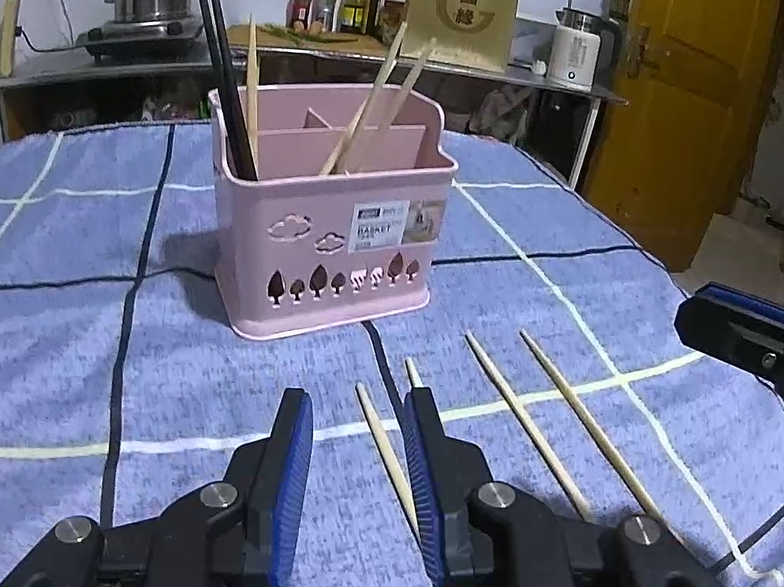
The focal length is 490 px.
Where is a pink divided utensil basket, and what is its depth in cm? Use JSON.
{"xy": [312, 250], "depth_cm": 29.0}
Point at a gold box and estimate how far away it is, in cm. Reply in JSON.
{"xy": [461, 1], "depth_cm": 108.1}
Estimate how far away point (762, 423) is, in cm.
27.2
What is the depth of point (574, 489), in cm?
23.2
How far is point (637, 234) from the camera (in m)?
1.709
